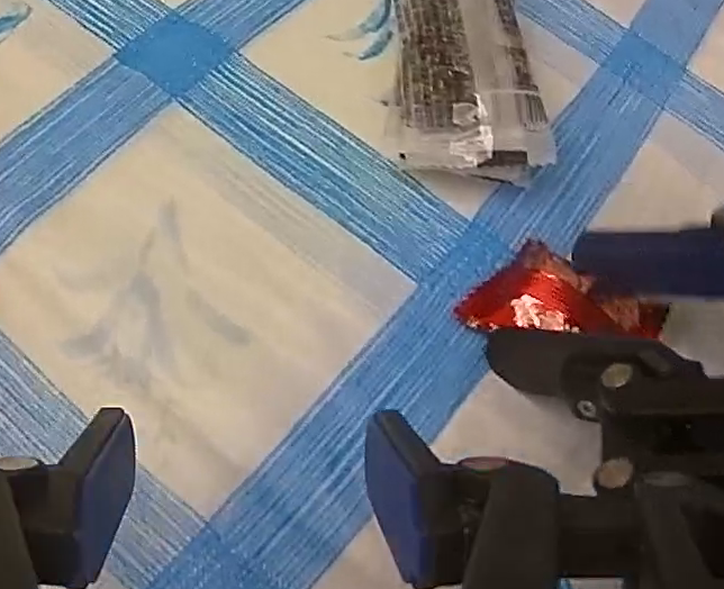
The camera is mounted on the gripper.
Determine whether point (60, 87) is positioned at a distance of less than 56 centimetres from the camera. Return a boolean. True
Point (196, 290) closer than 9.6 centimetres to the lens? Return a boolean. False
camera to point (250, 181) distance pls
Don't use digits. Twenty-three centimetres.
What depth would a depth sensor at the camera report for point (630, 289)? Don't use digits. Twenty-one centimetres.
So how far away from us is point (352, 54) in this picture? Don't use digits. Twenty-six centimetres.
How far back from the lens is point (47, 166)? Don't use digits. Twenty-two centimetres.
